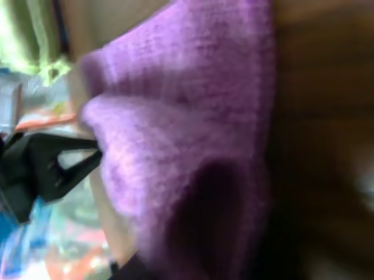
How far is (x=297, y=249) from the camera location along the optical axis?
62mm

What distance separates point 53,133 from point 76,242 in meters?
1.261

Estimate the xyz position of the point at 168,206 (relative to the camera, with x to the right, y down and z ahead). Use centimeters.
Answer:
(-0.5, 1.9, 7.4)

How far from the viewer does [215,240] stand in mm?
70

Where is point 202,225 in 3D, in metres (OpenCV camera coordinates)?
(0.004, 0.025, 0.072)

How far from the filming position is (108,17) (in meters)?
0.194

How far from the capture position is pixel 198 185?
73 millimetres

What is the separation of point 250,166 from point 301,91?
2.5cm

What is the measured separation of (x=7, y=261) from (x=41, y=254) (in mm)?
147

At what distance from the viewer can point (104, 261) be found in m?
1.416

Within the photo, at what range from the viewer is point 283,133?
0.058m

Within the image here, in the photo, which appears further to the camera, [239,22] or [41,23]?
[41,23]

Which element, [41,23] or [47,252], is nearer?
[41,23]

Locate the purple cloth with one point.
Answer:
(187,117)

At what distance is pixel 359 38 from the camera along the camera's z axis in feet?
0.131

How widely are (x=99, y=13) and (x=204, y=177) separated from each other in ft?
0.647

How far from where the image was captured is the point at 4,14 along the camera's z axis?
17.33 inches

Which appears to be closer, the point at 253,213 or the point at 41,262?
the point at 253,213
